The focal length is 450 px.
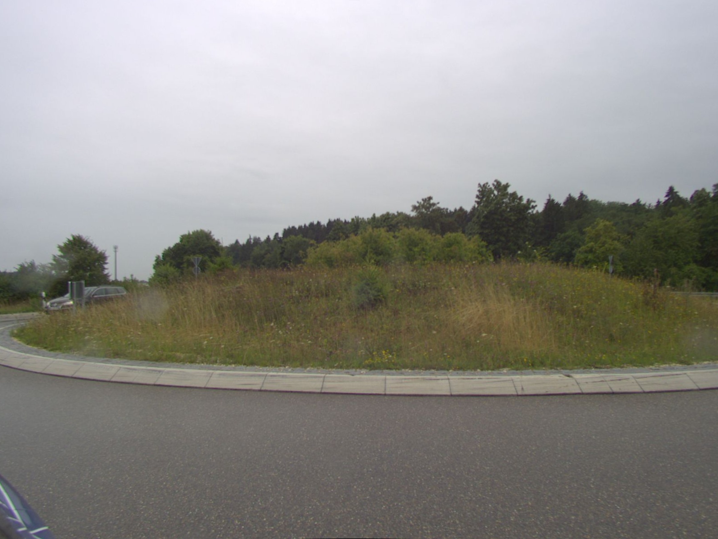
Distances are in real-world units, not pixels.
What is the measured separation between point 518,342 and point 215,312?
6.95 meters

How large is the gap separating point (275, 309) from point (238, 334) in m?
1.72

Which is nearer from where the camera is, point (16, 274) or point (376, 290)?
point (376, 290)

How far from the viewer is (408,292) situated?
1087 cm

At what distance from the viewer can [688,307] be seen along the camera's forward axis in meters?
10.7

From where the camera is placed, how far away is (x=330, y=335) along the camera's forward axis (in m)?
8.16

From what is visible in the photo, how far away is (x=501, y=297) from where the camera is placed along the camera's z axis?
8.69 m

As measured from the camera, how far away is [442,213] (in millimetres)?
57774

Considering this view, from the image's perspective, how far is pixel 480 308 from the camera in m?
8.64

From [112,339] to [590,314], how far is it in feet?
31.5

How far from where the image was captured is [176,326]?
9.88m

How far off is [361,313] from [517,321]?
3.12m

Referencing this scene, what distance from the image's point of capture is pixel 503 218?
43.9m

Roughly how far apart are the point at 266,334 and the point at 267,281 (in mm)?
4032

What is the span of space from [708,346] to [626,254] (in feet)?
141

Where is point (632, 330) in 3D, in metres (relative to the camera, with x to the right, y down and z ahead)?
(4.97, 1.07, 8.16)

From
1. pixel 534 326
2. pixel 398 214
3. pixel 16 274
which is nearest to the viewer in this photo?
pixel 534 326

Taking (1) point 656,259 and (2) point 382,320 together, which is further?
(1) point 656,259

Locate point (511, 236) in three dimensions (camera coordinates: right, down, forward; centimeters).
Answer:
(1701, -362, 4988)

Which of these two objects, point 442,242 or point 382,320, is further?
point 442,242

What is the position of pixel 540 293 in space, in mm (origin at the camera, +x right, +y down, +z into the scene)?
(4183, 532, 10350)

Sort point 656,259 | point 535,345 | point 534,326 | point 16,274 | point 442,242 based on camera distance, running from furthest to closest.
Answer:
point 656,259, point 16,274, point 442,242, point 534,326, point 535,345

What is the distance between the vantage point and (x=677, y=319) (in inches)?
388
